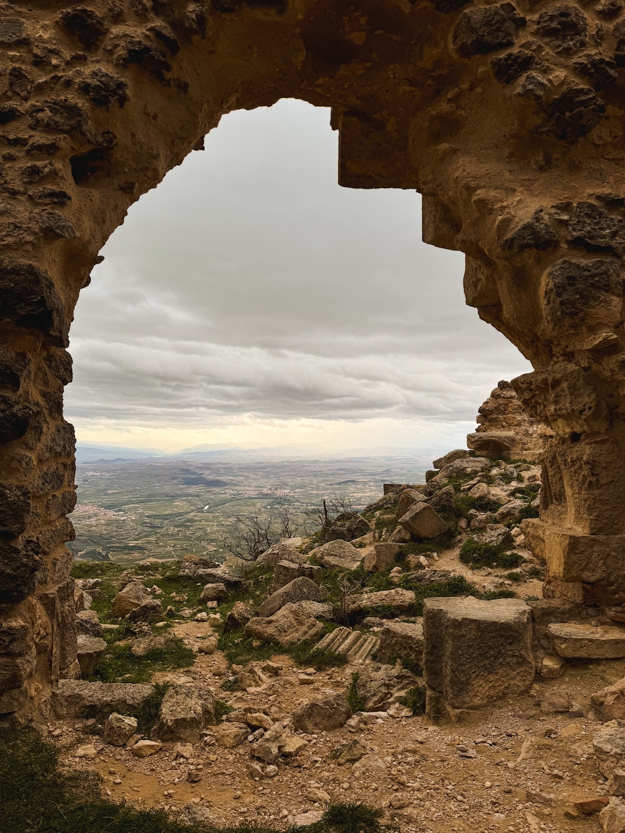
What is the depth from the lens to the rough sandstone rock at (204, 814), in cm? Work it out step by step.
Edges: (179, 816), (225, 822)
Actual size parallel to the image plane ≈ 26.3 cm
Size in pixels = √((225 − 179)² + (822 − 816)²) = 46 px
Focal length ≈ 460 px
Depth = focal length × actual size ÷ size in pixels = 460 × 26.3 ÷ 46 = 263.0 cm
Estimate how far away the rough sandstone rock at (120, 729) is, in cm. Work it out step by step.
Edges: (122, 715), (115, 746)
Actual size parallel to the image plane ≈ 22.5 cm
Size in pixels = √((122 − 115)² + (746 − 715)²) = 32 px
Depth = focal length × actual size ÷ size in pixels = 460 × 22.5 ÷ 32 = 323.4 cm
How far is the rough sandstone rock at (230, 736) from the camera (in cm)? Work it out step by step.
Edges: (214, 733), (250, 733)
Actual size parallel to the image plane ≈ 26.9 cm
Size in pixels = 250 − 214 = 36 px
Depth = focal length × actual size ÷ size in pixels = 460 × 26.9 ÷ 36 = 343.7 cm
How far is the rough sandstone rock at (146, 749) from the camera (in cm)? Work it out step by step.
Edges: (131, 750), (161, 745)
Actual size parallel to the image plane ≈ 21.3 cm
Size in pixels = √((161 − 131)² + (750 − 745)²) = 30 px
Depth = focal length × actual size ÷ size in pixels = 460 × 21.3 ÷ 30 = 326.6 cm
